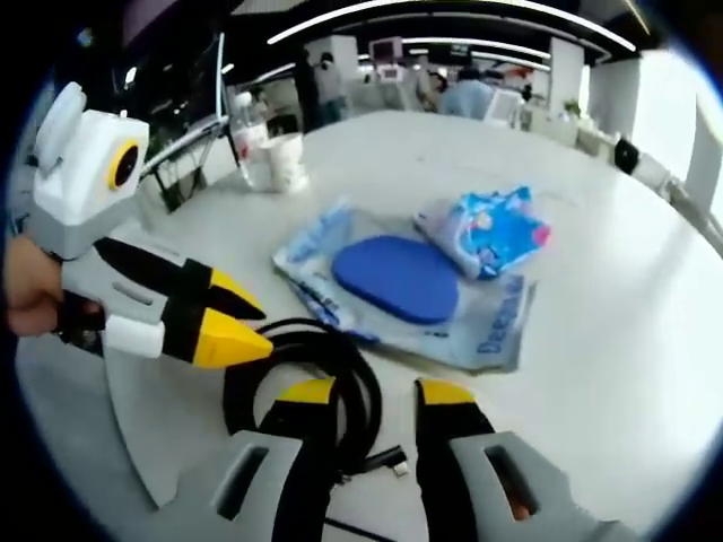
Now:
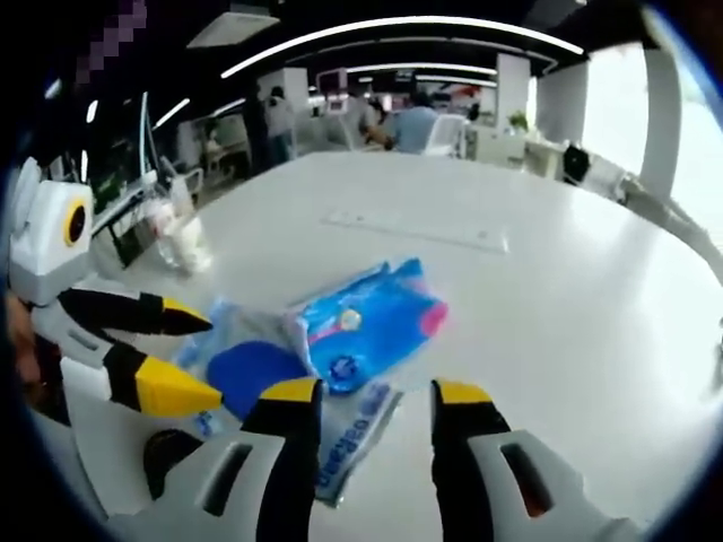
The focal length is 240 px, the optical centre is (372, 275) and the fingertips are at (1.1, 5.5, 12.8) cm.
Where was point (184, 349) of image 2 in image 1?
[296, 245]
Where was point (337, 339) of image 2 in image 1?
[475, 233]
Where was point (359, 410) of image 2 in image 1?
[506, 292]
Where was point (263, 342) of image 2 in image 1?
[394, 237]
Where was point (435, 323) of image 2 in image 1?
[543, 238]
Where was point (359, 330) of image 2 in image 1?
[491, 230]
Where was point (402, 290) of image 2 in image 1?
[516, 209]
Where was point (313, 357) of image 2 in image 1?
[461, 243]
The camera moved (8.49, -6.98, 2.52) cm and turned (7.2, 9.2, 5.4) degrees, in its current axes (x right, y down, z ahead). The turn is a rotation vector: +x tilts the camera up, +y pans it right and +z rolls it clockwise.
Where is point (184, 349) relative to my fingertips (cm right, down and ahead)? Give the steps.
Same point in image 1: (296, 245)
Lens distortion: too large to triangulate
Depth by eye ≈ 18.2 cm
Right of the camera ≈ -19.4 cm
Down from the camera ≈ 7.7 cm
Offset = (right, down, depth) − fingertips = (-19.4, 7.7, 18.2) − (1.1, 5.5, 12.8) = (-20.5, 2.2, 5.4) cm
Would the fingertips close on that exact spot? no
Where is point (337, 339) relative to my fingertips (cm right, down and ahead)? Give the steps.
Same point in image 1: (475, 233)
Lens distortion: too large to triangulate
Depth by eye ≈ 18.6 cm
Right of the camera ≈ -2.8 cm
Down from the camera ≈ 5.1 cm
Offset = (right, down, depth) − fingertips = (-2.8, 5.1, 18.6) − (1.1, 5.5, 12.8) = (-3.9, -0.4, 5.8) cm
Would the fingertips close on that exact spot? no
